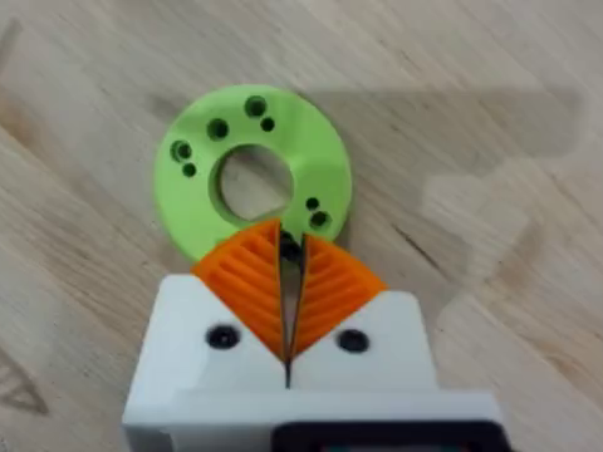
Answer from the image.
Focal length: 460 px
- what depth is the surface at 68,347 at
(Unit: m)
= 0.235
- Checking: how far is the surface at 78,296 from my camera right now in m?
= 0.232
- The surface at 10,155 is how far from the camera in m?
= 0.222
